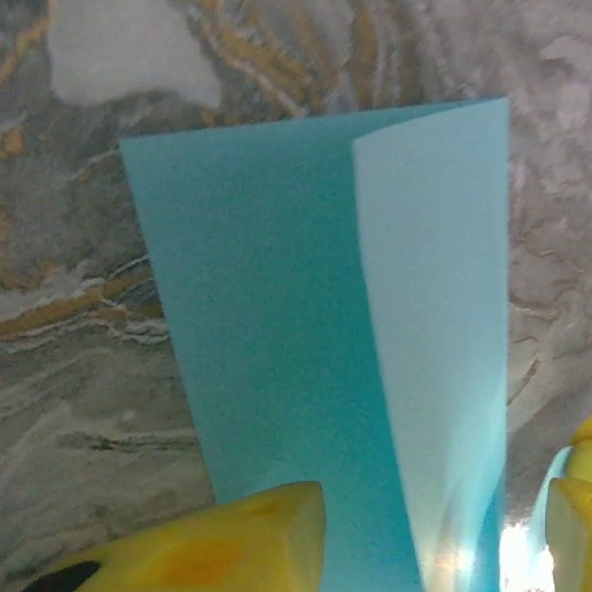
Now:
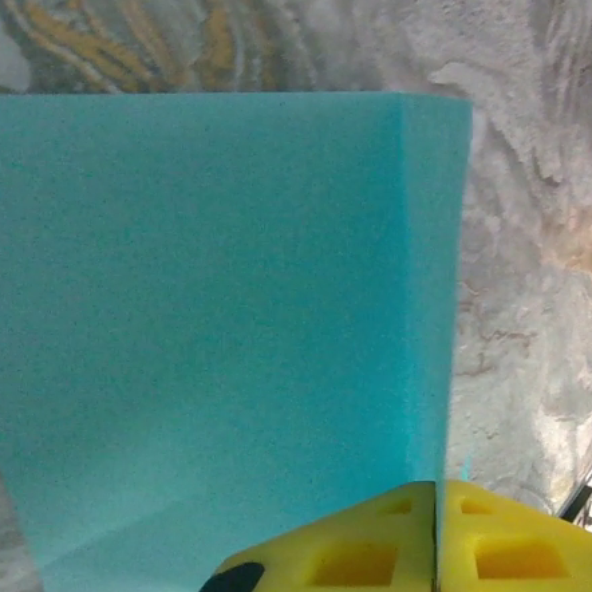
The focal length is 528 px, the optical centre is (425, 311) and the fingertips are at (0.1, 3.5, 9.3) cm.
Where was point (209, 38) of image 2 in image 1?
[357, 37]
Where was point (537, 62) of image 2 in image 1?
out of view
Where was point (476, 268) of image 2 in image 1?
[581, 245]
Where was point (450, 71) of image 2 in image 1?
[559, 45]
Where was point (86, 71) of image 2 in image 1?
[261, 82]
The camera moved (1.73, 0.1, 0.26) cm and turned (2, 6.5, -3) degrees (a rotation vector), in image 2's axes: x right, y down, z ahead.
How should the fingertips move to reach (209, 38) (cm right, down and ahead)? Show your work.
Match in image 1: (357, 37)
Lens distortion: small
With the camera's turn undone = (357, 37) rotated by (-2, -6.5, 3) degrees = (311, 50)
Parallax in x = 311 - 209 = 102 px
Pixels from centre = 311 - 425 = -114 px
Depth = (focal length * move right - pixels from centre * move ahead) / parallax = (528 * 1.73 - (-114) * 0.26) / 102 = (913.44 - (-29.64)) / 102 = 943.08 / 102 = 9.2 cm
Right of the camera = (x - centre x) * depth / focal length = (209 - 425) * 9.2 / 528 = -3.8 cm
Down from the camera = (y - centre y) * depth / focal length = (38 - 311) * 9.2 / 528 = -4.8 cm
From the fingertips = (right, down, depth) - fingertips = (-3.8, -4.8, 9.2) - (0.1, 3.5, 9.3) = (-3.9, -8.3, -0.1) cm
If I closed now, would that point be between the fingertips? no
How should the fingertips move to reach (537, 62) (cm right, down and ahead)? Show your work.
Match in image 1: out of view, so can't triangulate
Depth by eye ~ 19.8 cm
Right of the camera = (x - centre x) * depth / focal length = (537 - 425) * 19.8 / 528 = 4.2 cm
Down from the camera = (y - centre y) * depth / focal length = (62 - 311) * 19.8 / 528 = -9.3 cm
From the fingertips = (right, down, depth) - fingertips = (4.2, -9.3, 19.8) - (0.1, 3.5, 9.3) = (4.1, -12.8, 10.5) cm
If I closed now, would that point be between the fingertips? no
